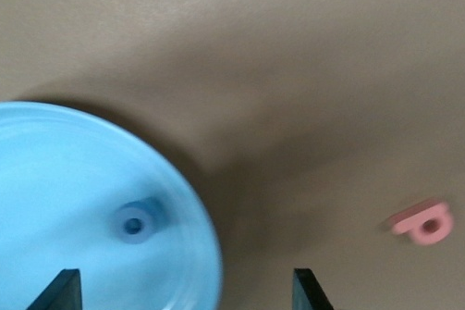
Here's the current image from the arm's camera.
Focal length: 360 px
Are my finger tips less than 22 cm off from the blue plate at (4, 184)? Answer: Yep.
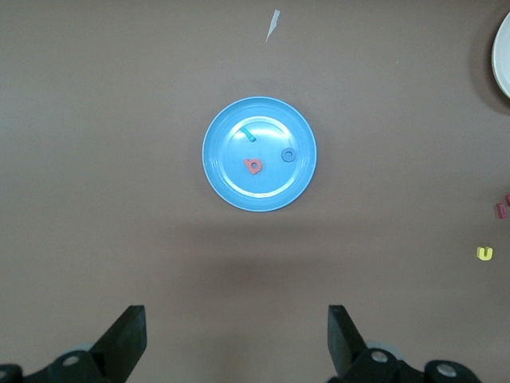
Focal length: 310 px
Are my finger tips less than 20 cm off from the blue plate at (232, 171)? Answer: Nope.
